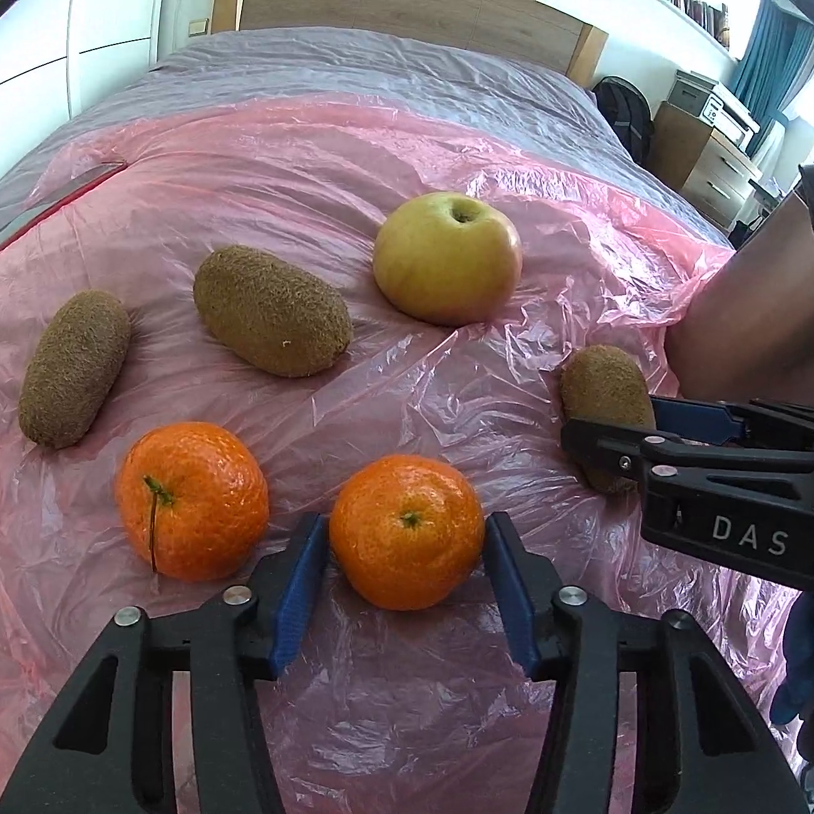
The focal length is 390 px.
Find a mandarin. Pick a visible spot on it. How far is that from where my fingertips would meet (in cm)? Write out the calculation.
Where the fingertips would meet: pixel (401, 524), depth: about 13.1 cm
Mandarin: pixel (406, 531), depth: about 9.3 cm
Ahead = object depth - fingertip depth = 9.3 - 13.1 = -3.8 cm
Right of the fingertips: about 0.1 cm
Down from the fingertips: about -0.8 cm
Straight-line distance = sqrt(ahead^2 + right^2 + down^2) = sqrt((-3.8)^2 + 0.1^2 + (-0.8)^2) = 3.9 cm
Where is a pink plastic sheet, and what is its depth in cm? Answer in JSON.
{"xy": [400, 175], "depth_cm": 21.1}
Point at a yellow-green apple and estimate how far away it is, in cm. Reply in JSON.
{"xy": [447, 257], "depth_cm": 15.1}
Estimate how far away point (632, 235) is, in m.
0.274
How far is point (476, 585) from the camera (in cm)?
11.6
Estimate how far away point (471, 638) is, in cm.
10.7
